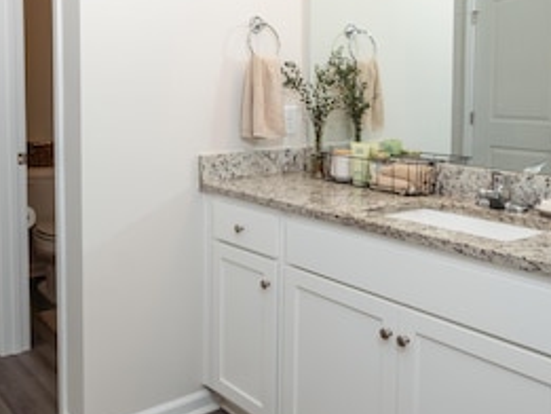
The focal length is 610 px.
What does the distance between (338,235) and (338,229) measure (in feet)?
0.06

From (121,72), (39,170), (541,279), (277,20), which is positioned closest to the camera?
(541,279)

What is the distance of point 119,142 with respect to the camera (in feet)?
6.62

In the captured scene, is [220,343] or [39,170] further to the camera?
[39,170]

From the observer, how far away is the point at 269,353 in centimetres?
212

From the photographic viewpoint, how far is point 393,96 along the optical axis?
2345 millimetres

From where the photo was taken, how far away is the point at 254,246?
2.11m

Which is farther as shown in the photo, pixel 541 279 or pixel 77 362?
pixel 77 362

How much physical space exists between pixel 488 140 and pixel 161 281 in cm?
121

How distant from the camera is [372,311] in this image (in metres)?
1.77

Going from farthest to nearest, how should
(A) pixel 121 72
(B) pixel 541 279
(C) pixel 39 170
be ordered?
(C) pixel 39 170 > (A) pixel 121 72 > (B) pixel 541 279

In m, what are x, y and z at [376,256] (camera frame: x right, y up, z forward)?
(0.26, -0.12, 1.73)

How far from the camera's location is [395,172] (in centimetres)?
217

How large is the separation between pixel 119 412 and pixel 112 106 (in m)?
1.06

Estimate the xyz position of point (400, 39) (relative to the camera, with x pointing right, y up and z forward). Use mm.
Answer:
(453, 630, 2297)

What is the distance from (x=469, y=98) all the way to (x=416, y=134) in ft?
0.77

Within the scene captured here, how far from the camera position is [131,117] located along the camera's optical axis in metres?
2.03

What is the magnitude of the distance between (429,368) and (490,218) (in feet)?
1.68

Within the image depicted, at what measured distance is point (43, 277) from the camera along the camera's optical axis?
142 inches

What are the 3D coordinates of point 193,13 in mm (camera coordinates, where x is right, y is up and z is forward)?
(-296, 696, 2114)

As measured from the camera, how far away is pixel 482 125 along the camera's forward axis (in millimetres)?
2123

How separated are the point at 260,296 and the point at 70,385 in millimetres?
742
